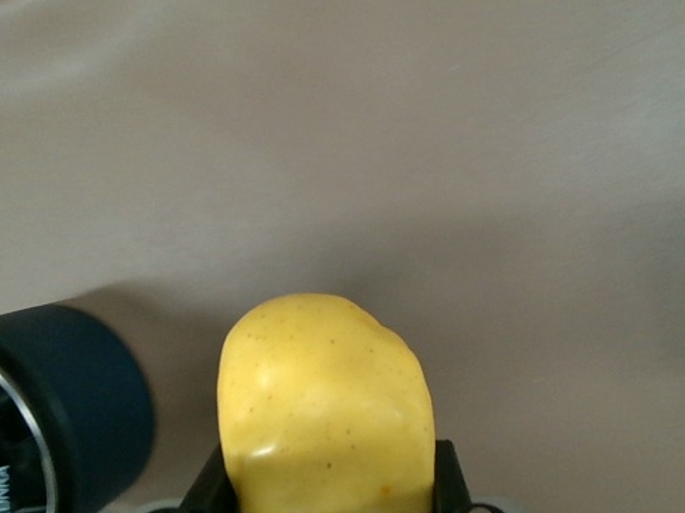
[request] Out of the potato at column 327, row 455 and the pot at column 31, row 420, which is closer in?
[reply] potato
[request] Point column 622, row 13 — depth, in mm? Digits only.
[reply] 279
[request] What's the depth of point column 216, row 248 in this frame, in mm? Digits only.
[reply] 369
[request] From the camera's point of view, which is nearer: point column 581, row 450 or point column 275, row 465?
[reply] point column 275, row 465
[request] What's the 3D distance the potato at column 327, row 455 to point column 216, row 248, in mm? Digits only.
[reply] 259
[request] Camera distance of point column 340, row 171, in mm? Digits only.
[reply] 337
